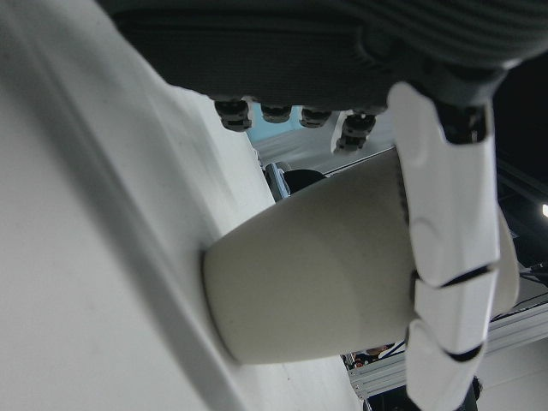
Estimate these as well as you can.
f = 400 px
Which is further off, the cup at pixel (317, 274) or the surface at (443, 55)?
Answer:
the cup at pixel (317, 274)
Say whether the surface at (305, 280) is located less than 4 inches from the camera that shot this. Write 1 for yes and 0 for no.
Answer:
0
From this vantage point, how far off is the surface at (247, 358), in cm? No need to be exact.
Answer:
15 centimeters
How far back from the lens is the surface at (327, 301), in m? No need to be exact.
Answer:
0.13 meters
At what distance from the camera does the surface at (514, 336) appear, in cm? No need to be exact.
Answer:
81 centimeters
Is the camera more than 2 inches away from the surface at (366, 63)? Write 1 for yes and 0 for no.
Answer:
1
